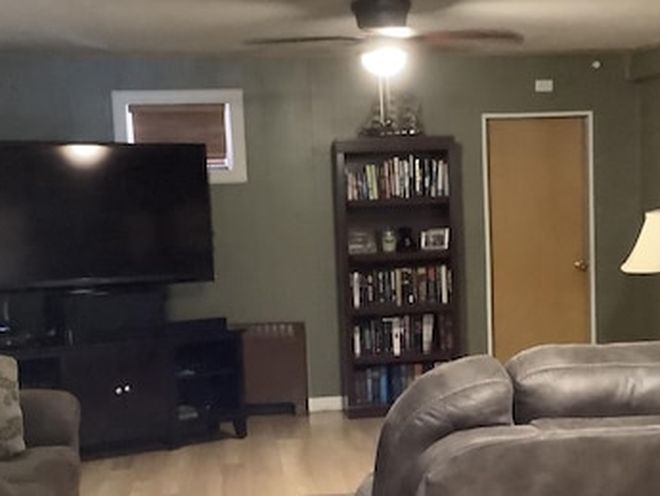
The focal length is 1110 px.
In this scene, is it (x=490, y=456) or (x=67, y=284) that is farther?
(x=67, y=284)

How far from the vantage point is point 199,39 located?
6.29 metres

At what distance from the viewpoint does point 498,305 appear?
7.51 metres

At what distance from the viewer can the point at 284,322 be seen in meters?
7.26

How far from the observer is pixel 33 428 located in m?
4.51

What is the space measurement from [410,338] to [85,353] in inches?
86.1

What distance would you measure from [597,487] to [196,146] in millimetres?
4693

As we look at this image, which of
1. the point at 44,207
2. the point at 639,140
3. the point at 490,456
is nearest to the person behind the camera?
the point at 490,456

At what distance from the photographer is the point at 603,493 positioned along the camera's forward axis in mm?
2220

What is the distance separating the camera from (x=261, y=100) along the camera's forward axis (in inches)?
284

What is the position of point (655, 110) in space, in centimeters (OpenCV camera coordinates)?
(214, -91, 729)

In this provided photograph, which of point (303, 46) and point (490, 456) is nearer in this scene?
point (490, 456)

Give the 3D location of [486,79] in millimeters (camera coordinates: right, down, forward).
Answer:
(1041, -1112, 7403)

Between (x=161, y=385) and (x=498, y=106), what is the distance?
9.61 feet

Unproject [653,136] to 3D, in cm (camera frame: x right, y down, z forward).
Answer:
(214, -73, 731)

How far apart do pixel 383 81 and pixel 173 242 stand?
1.78m

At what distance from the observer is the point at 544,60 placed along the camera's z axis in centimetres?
745

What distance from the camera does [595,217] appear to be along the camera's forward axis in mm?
7506

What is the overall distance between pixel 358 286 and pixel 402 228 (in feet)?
1.62

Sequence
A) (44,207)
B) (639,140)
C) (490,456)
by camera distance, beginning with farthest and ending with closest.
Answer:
(639,140) > (44,207) > (490,456)

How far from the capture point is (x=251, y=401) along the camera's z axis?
7086 millimetres

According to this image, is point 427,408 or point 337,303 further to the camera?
point 337,303

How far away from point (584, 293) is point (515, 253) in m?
0.57
